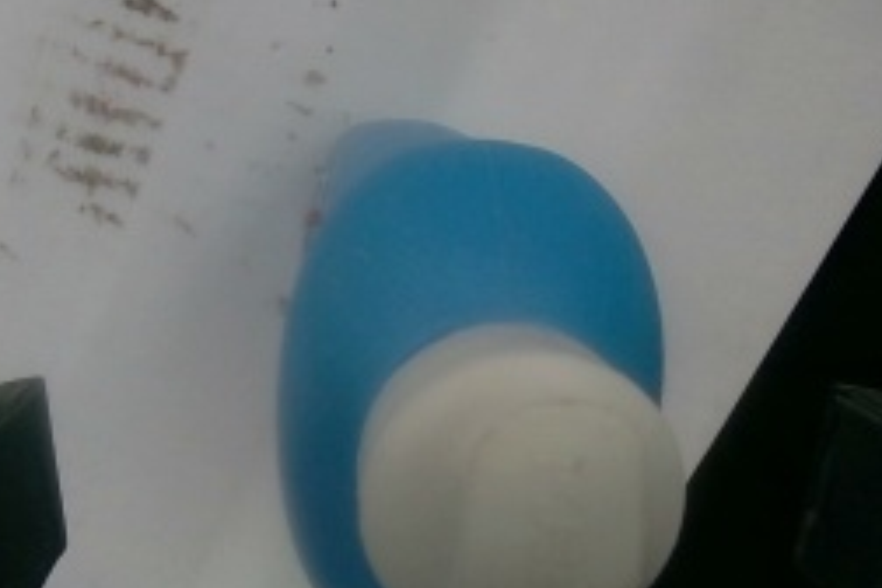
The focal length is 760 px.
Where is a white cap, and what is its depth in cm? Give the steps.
Location: (523, 477)
Opposite edges: (358, 486), (680, 486)
Apparent span = 680 - 358 = 322 px
Actual span ≈ 3.0 cm
Distance = focal length * actual span / apparent span = 760 * 3.0 / 322 = 7.1 cm
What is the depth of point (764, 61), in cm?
24.4
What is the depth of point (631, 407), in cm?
6.9
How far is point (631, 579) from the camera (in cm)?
7.1
